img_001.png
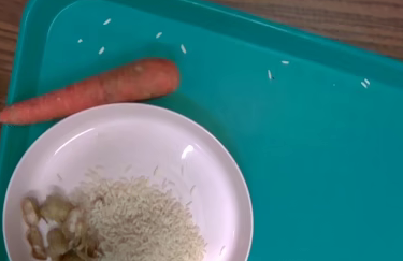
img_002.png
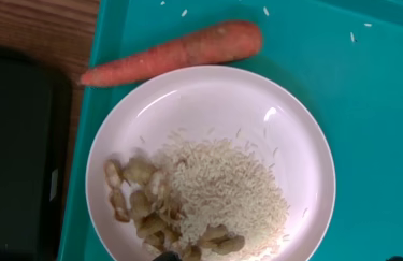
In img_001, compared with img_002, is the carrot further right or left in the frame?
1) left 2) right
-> 1
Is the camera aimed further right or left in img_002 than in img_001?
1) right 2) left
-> 2
